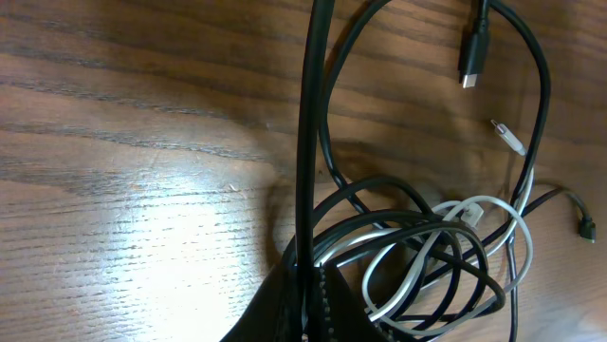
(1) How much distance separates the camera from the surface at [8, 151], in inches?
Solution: 4.1 in.
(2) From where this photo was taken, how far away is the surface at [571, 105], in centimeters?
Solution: 20.6 cm.
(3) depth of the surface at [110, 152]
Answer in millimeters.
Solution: 115 mm.
